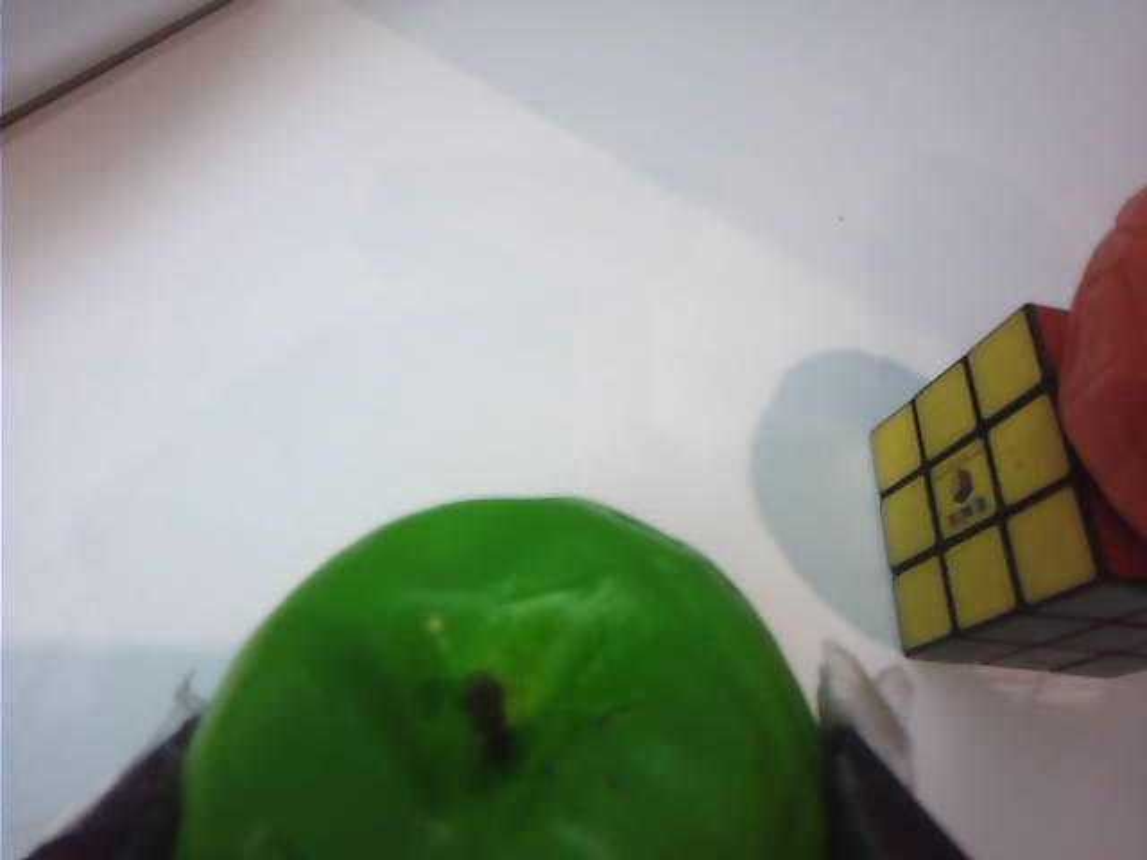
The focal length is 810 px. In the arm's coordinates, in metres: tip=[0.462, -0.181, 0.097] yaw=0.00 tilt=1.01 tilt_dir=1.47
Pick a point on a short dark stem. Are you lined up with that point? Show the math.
Short dark stem: pixel (484, 699)
Spot straight below the gripper: (509, 757)
Error right in the picture ≈ -0.004 m
Error up in the picture ≈ 0.004 m
Picture right, in the arm's axes = (cos(yaw), sin(yaw)) = (cos(0.00), sin(0.00)) = (1.000, 0.000)
Picture up, in the arm's axes = (-sin(yaw), cos(yaw)) = (0.000, 1.000)
Move = error right × picture right + error up × picture up = -0.004 × (1.000, 0.000) + 0.004 × (0.000, 1.000) = (-0.004, 0.004) m
Target = tip + move = (0.462, -0.181) + (-0.004, 0.004) = (0.458, -0.177) m
Length of the move = √((-0.004)² + 0.004²) = 0.006 m
Lined up (within 0.02 m)? 0.006 < 0.02, so yes
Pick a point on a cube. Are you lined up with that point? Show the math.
Cube: pixel (1017, 565)
Spot straight below the gripper: (509, 757)
Error right in the picture ≈ 0.090 m
Error up in the picture ≈ 0.039 m
Picture right, in the arm's axes = (cos(yaw), sin(yaw)) = (cos(0.00), sin(0.00)) = (1.000, 0.000)
Picture up, in the arm's axes = (-sin(yaw), cos(yaw)) = (0.000, 1.000)
Move = error right × picture right + error up × picture up = 0.090 × (1.000, 0.000) + 0.039 × (0.000, 1.000) = (0.090, 0.039) m
Target = tip + move = (0.462, -0.181) + (0.090, 0.039) = (0.552, -0.142) m
Length of the move = √(0.090² + 0.039²) = 0.098 m
Lined up (within 0.02 m)? 0.098 ≥ 0.02, so no
